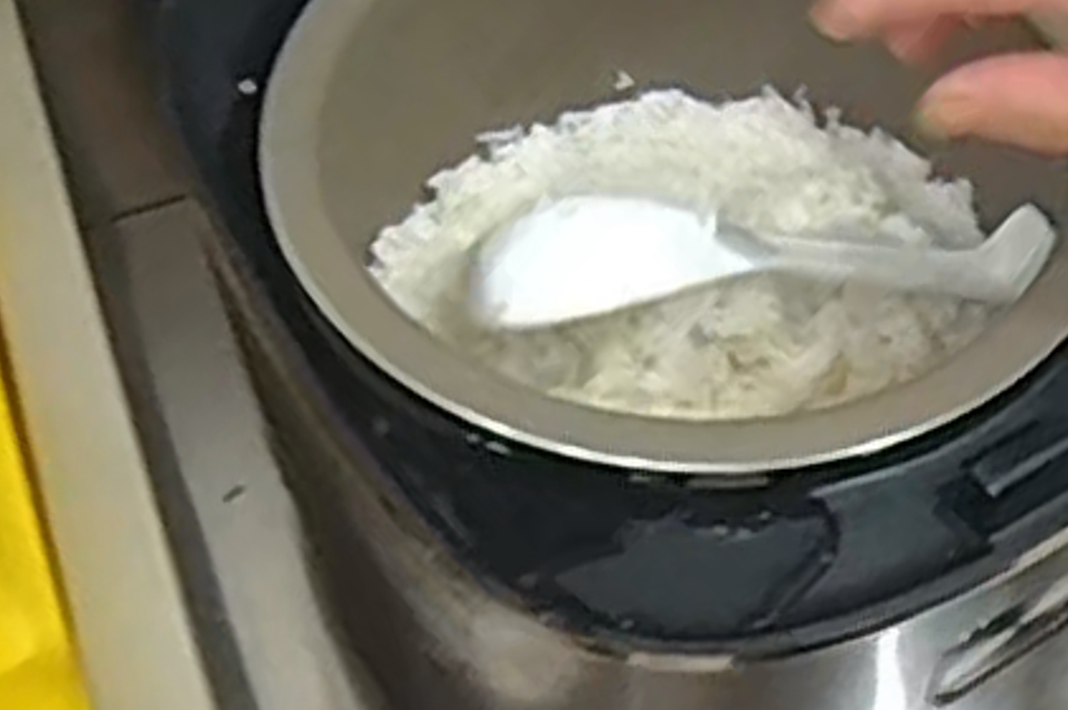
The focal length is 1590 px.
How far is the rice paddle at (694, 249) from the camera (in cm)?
46.8
